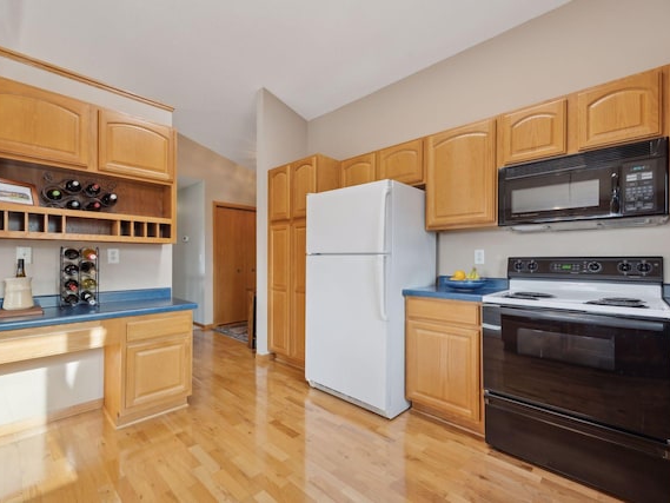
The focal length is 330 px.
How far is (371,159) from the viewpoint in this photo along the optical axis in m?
3.01

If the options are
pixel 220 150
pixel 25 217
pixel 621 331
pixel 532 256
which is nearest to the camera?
pixel 621 331

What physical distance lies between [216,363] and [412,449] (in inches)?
89.7

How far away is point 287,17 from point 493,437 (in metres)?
3.27

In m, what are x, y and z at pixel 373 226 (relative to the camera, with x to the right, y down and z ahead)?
(0.27, -0.17, 2.35)

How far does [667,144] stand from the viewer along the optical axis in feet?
5.70

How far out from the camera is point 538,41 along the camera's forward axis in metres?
2.43

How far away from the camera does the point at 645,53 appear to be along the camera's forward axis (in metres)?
2.06

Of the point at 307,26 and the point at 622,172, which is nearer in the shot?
the point at 622,172

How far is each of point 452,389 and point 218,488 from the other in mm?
1491

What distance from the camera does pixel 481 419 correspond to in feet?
6.82

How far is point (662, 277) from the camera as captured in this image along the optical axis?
1931mm

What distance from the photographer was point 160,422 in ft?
7.32

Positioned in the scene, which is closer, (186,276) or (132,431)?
(132,431)

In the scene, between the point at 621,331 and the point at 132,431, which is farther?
the point at 132,431

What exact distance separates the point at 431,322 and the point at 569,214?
41.4 inches

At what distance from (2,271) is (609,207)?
3.66 meters

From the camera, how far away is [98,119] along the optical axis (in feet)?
7.17

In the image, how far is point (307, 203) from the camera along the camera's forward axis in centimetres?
282

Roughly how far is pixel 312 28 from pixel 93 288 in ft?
8.62

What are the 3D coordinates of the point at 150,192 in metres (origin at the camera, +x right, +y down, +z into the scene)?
(-1.54, -0.49, 2.69)

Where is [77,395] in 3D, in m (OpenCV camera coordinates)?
(-1.84, 1.02, 2.29)

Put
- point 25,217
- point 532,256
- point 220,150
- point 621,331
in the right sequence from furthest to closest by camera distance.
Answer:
1. point 220,150
2. point 532,256
3. point 25,217
4. point 621,331
